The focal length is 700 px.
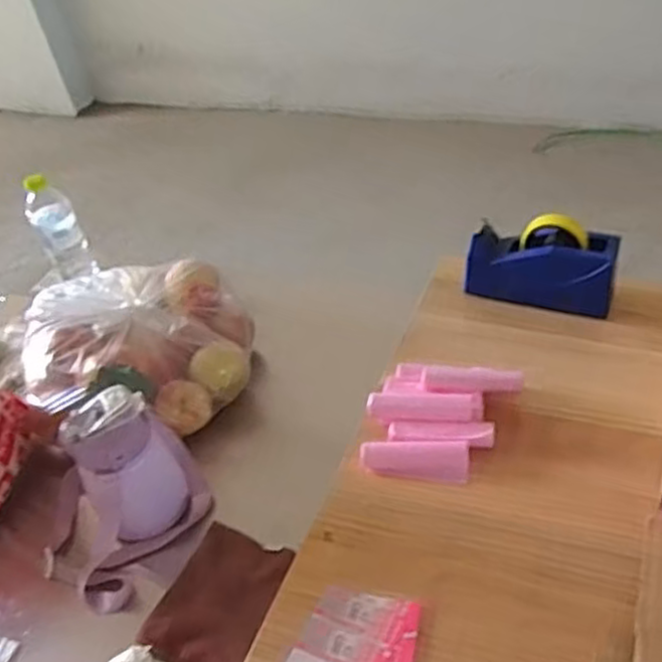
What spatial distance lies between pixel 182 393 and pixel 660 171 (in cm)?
182.7

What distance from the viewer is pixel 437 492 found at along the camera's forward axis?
2.492ft

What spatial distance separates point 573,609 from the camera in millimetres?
637

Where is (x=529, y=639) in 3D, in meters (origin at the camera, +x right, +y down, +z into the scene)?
(0.184, 0.286, 0.624)

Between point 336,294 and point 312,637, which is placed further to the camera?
point 336,294

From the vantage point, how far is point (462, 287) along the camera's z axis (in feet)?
3.327

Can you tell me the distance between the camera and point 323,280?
1.982m

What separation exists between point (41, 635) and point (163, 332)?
14.78 inches

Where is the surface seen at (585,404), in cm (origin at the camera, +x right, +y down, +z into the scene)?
(30.7, 8.9, 82.4)

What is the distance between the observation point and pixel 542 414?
829mm

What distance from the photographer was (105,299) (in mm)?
959

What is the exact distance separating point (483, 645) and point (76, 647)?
42.9cm

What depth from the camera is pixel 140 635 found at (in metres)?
0.736

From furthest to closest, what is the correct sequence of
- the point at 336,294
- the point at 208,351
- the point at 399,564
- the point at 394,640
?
the point at 336,294 → the point at 208,351 → the point at 399,564 → the point at 394,640

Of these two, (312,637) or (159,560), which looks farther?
(159,560)

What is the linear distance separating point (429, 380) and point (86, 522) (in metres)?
0.449

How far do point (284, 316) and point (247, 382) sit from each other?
0.937 meters

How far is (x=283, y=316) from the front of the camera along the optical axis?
192.2 cm

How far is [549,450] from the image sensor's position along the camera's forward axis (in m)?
0.782

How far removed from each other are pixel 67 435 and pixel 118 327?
20.1 cm

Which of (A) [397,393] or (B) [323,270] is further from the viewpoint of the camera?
(B) [323,270]

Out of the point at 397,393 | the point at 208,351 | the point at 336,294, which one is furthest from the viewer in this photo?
the point at 336,294

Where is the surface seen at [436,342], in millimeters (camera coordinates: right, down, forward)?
(145, 16, 953)
